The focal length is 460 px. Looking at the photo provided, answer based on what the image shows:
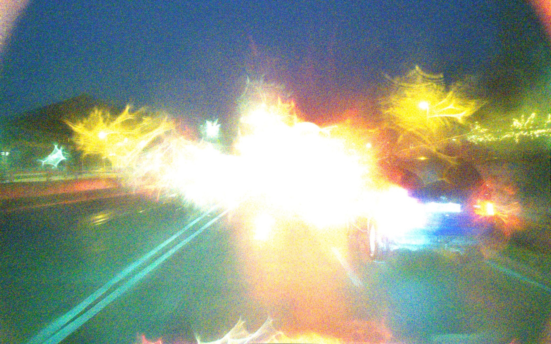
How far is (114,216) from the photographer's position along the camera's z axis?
13.7m

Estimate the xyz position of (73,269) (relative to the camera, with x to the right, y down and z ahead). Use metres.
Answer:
(-3.05, 1.42, 6.85)

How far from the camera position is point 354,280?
21.6 ft

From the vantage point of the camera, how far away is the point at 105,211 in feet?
48.1

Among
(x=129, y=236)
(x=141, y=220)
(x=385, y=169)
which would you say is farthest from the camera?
(x=141, y=220)

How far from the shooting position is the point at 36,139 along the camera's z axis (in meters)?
45.6

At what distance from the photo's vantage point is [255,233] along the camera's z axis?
36.2 ft

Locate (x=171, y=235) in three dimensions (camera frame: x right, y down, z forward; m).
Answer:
(-2.38, 1.38, 10.18)

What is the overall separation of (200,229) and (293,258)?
166 inches

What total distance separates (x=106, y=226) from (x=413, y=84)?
27.6 ft

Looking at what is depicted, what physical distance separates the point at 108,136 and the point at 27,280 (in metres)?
63.3

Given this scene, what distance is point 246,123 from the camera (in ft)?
155

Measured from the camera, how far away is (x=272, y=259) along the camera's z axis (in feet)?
25.9

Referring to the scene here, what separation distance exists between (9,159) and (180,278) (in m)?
40.8

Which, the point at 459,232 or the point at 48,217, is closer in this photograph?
the point at 459,232

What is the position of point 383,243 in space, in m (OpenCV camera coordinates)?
(1.53, 1.05, 6.85)

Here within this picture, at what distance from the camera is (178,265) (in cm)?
727

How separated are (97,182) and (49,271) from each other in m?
15.1

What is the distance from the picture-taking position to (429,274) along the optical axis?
684 centimetres

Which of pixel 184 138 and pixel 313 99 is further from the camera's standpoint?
pixel 313 99

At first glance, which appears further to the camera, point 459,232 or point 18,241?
point 18,241

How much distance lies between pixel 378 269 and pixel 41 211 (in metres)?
13.3

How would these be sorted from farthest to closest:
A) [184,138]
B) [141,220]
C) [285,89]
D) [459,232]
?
[285,89]
[184,138]
[141,220]
[459,232]
